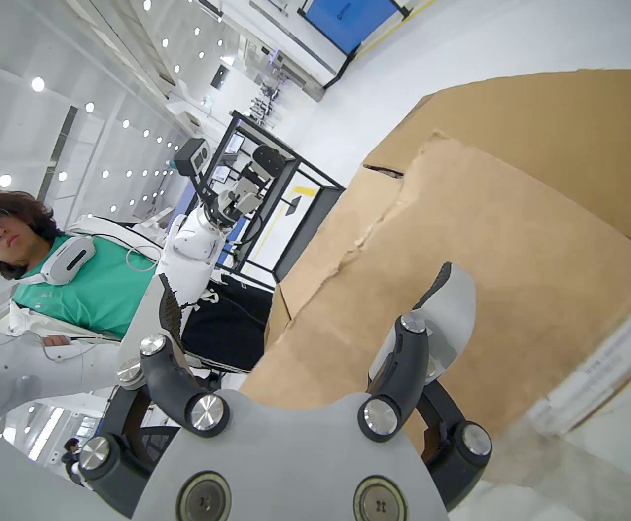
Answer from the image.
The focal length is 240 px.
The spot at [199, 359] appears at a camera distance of 72.3 centimeters.
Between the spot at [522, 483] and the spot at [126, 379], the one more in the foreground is the spot at [126, 379].
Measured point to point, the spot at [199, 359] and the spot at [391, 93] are 256.1 centimeters apart.
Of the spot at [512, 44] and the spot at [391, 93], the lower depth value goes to the spot at [512, 44].
